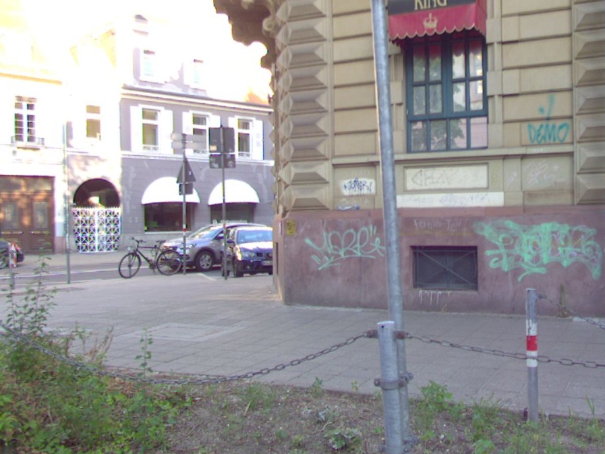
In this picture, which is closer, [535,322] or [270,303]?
[535,322]

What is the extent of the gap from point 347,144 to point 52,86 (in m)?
28.1

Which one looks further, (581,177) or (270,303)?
(270,303)

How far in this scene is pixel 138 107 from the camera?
36361mm

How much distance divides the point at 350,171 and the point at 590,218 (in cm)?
322

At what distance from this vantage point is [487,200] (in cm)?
816

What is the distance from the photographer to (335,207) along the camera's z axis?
9260mm

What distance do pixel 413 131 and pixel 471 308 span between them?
241cm

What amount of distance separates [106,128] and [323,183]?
28329 mm

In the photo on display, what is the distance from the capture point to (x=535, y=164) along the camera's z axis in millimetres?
7925

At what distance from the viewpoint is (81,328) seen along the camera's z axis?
860 centimetres

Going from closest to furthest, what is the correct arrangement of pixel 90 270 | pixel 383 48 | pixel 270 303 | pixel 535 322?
pixel 383 48 → pixel 535 322 → pixel 270 303 → pixel 90 270

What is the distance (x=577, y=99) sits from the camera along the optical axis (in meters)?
7.59

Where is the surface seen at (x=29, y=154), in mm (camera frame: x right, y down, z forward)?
(-12643, -3280, 33040)

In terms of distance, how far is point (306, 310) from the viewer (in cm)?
905

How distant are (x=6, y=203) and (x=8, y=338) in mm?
26654

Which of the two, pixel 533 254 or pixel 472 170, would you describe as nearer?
pixel 533 254

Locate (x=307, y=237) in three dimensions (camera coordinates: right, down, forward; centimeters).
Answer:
(9, 15, 931)

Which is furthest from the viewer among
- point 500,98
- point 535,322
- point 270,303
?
point 270,303

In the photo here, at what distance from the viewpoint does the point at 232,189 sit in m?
38.7

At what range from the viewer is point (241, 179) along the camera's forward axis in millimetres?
40176

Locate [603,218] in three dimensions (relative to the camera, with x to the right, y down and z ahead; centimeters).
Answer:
(346, -9, 741)

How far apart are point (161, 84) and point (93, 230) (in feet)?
28.9
